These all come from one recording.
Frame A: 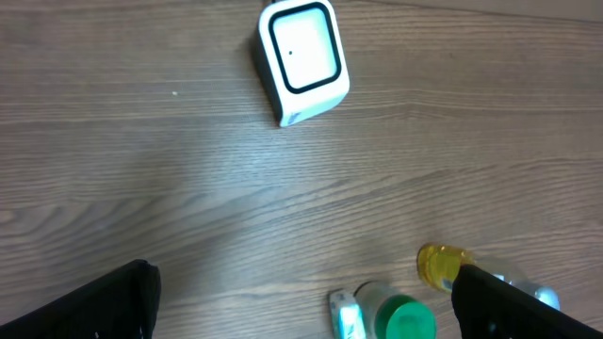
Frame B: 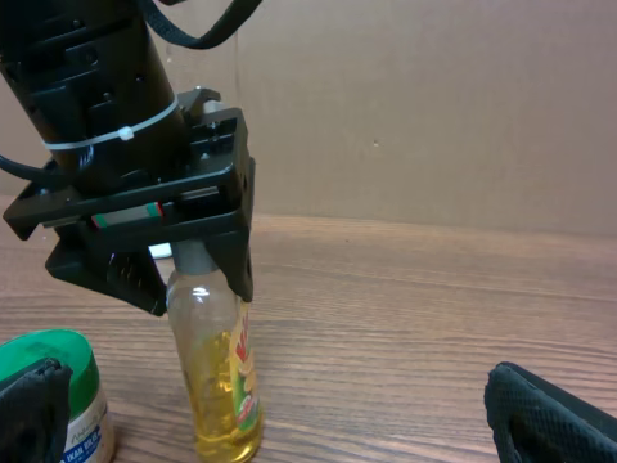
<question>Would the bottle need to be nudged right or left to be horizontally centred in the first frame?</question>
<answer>Left</answer>
